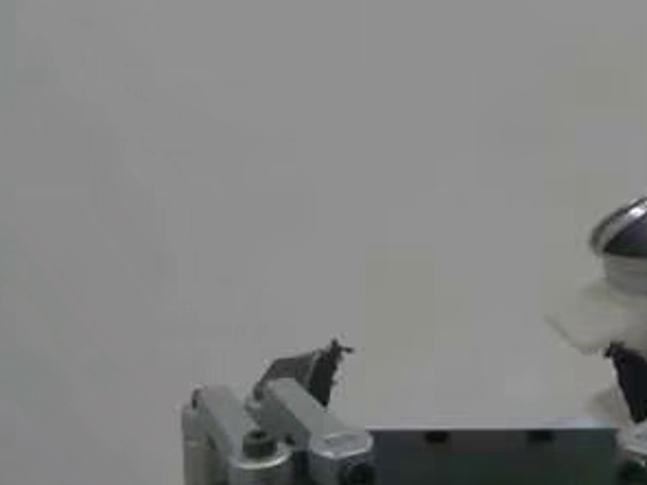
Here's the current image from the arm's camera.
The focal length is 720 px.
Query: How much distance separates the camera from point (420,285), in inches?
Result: 27.1 inches.
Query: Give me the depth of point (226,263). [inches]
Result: 27.1 inches.
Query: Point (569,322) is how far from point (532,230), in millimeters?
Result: 291 millimeters.
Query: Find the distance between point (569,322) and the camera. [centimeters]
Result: 39.9 centimeters.
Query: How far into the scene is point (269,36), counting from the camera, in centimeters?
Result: 65.6 centimeters.
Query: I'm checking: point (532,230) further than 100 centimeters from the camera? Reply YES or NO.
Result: NO.
